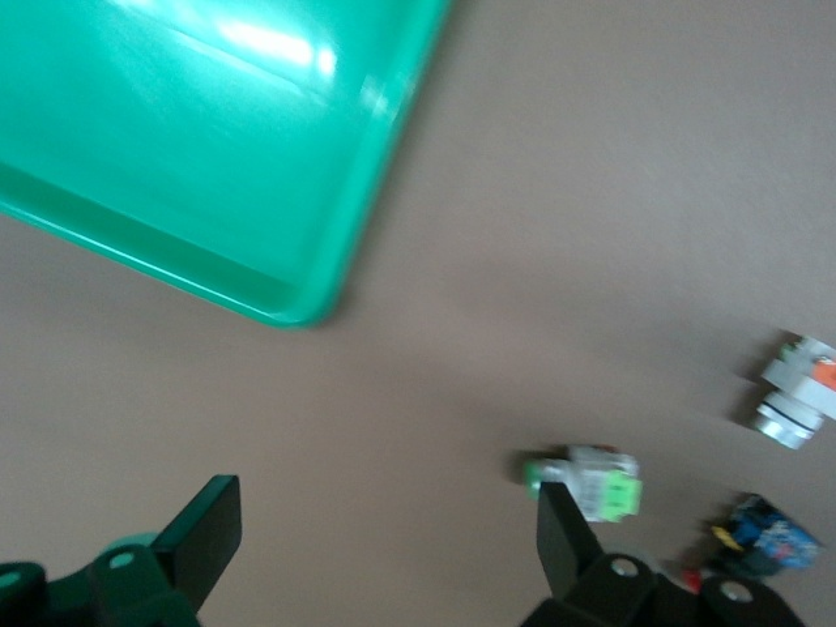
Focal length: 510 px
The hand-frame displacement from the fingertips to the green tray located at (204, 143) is 0.116 meters to the left, 0.152 meters up and 0.140 meters forward.
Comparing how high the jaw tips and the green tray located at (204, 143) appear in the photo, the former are lower.
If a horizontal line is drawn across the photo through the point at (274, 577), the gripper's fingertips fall above it.
